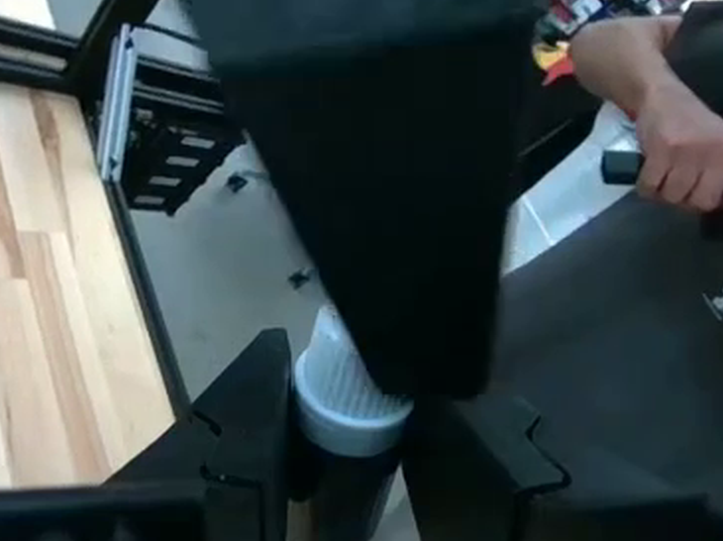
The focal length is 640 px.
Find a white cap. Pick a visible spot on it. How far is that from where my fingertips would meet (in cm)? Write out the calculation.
Where the fingertips would meet: pixel (352, 361), depth ≈ 11.0 cm
White cap: pixel (355, 415), depth ≈ 8.3 cm
Forward = object depth - fingertip depth = 8.3 - 11.0 = -2.7 cm
Right of the fingertips ≈ -0.2 cm
Down from the fingertips ≈ 0.2 cm
Distance = √(forward² + right² + down²) = √((-2.7)² + (-0.2)² + 0.2²) = 2.7 cm
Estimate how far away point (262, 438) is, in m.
0.068
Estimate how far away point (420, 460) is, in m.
0.091
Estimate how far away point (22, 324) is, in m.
0.500
